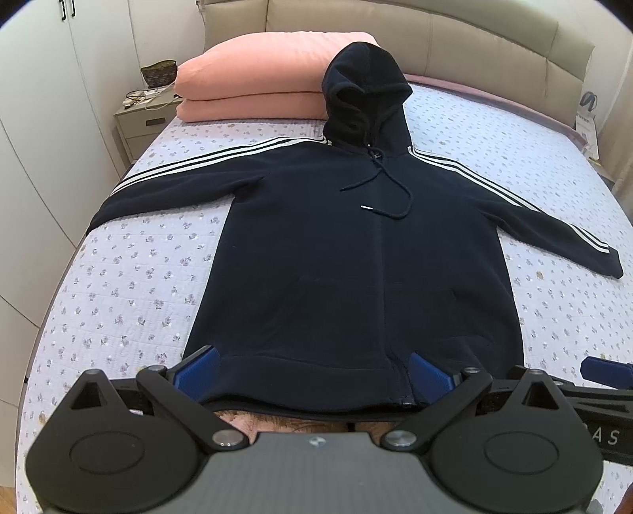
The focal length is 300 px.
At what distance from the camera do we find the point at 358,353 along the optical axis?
0.376 meters

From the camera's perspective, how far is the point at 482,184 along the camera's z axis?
0.592 m

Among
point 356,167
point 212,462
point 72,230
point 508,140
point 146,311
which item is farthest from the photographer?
point 72,230

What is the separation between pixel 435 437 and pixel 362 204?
510 mm

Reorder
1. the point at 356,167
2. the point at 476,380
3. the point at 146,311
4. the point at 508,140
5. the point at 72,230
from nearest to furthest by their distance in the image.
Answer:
1. the point at 476,380
2. the point at 146,311
3. the point at 356,167
4. the point at 508,140
5. the point at 72,230

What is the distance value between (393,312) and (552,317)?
1.049ft

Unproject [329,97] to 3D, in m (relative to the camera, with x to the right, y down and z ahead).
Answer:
(0.030, -0.423, 0.566)

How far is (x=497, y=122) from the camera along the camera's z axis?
85.3 centimetres

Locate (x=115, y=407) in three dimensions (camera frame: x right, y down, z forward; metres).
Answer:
(-0.057, 0.035, 0.065)

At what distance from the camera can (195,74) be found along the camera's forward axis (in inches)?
23.31

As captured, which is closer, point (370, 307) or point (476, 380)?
point (476, 380)

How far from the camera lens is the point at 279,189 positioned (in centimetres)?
53.4

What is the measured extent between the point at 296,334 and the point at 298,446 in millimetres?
332

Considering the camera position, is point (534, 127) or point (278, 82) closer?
point (278, 82)

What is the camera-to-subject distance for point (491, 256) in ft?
1.541

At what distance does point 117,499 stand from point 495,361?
444 mm

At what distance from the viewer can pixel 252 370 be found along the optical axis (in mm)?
305

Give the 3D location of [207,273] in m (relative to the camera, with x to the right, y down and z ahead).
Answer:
(-0.168, -0.019, 0.440)

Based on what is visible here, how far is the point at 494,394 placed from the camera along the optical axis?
0.269ft

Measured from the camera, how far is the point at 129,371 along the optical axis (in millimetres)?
349

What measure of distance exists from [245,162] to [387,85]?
0.396 metres

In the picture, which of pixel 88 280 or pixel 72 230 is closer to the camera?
pixel 88 280

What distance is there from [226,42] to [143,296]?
859 millimetres
